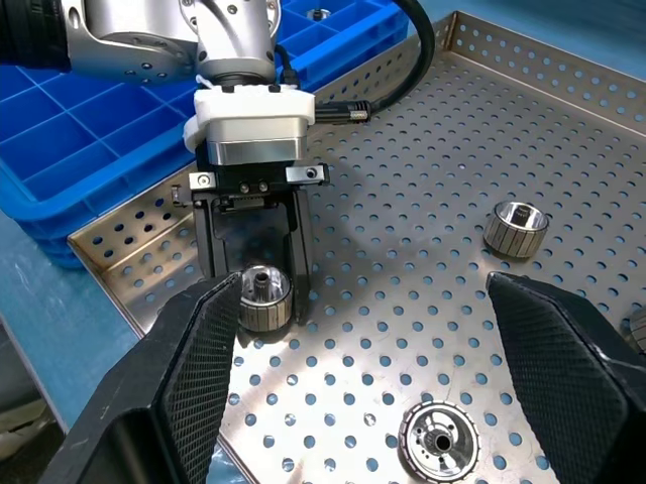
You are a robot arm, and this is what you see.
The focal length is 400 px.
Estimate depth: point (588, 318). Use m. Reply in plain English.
The distance between the lens and point (588, 318) is 0.071 metres.

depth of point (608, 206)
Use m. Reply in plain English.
Point (608, 206) sits 0.281 metres from the camera.

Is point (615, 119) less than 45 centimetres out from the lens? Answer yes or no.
yes

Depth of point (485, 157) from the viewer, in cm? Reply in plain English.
Point (485, 157) appears at a camera distance of 31.5 centimetres.

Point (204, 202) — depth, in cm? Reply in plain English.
The depth of point (204, 202) is 21.5 centimetres.

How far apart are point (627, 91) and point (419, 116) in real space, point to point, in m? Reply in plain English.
The vector from point (627, 91) to point (419, 116) has a length of 0.171 metres.

